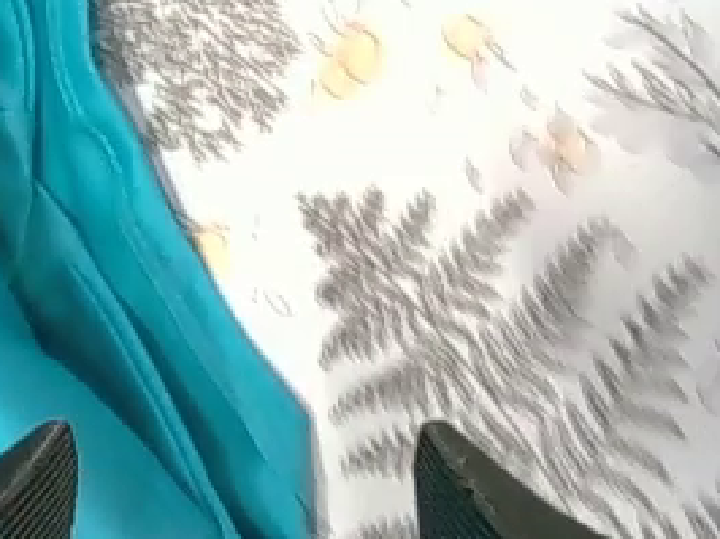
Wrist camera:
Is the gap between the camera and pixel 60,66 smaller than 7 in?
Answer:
No.
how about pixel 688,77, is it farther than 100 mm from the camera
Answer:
Yes.
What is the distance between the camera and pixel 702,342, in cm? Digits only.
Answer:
21.4
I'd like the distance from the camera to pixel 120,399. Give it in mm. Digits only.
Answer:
262
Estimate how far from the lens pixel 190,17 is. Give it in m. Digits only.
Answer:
0.256
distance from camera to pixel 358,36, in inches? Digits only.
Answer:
9.4
